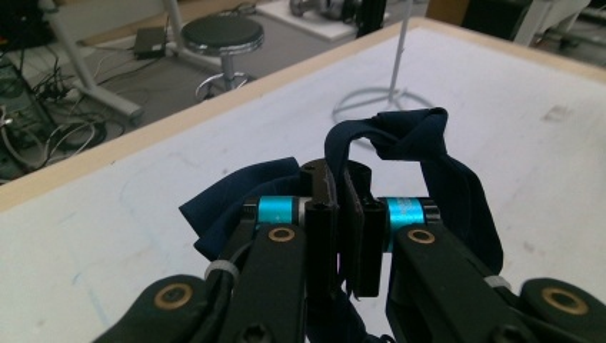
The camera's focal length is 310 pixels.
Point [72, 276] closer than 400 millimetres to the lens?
yes
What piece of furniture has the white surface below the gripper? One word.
Table
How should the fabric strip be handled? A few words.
Pinch firmly, pull gently
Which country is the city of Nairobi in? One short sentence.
Nairobi is in Kenya.
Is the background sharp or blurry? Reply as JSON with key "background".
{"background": "blurry"}
